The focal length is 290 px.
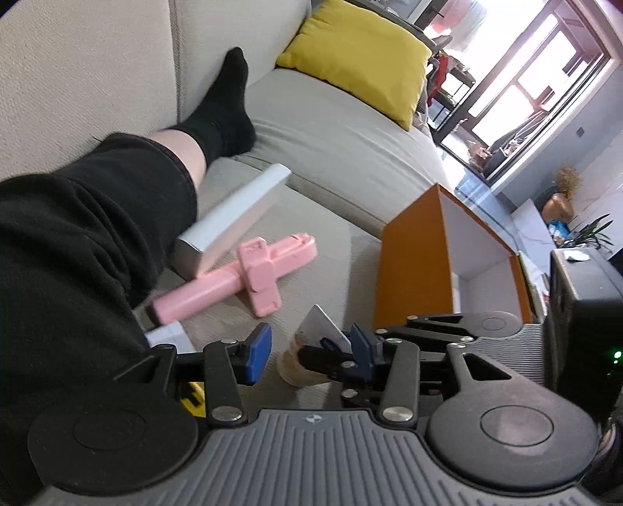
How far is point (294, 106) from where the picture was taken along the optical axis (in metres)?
0.53

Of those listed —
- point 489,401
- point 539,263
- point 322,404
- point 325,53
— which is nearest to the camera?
point 489,401

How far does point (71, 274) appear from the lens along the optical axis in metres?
0.10

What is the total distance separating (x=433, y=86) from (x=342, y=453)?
1.85m

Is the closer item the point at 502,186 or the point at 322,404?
the point at 322,404

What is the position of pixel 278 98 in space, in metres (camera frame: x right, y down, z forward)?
(-0.069, -0.335, 0.524)

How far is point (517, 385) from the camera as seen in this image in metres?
0.06

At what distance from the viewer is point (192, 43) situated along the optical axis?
283 millimetres

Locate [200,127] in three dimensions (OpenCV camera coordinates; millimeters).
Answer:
(-137, -167, 312)

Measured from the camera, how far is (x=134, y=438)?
4.7 centimetres

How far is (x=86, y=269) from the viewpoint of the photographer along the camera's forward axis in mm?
109

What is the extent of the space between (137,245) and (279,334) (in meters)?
0.15

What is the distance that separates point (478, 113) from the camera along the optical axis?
2567 mm

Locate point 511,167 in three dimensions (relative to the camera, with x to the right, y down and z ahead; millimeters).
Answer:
(1854, -905, 2180)

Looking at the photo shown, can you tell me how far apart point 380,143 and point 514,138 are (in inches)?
111.77

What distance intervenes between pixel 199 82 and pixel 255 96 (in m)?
0.18

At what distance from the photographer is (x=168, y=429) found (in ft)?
0.17

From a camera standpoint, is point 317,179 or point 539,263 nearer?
point 317,179

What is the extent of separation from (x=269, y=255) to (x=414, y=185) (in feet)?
1.34

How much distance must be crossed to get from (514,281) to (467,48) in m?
2.53

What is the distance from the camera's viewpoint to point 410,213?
0.36 metres

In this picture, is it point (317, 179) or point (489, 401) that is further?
point (317, 179)

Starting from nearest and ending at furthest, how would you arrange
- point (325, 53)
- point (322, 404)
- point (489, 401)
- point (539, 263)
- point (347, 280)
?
1. point (489, 401)
2. point (322, 404)
3. point (347, 280)
4. point (325, 53)
5. point (539, 263)
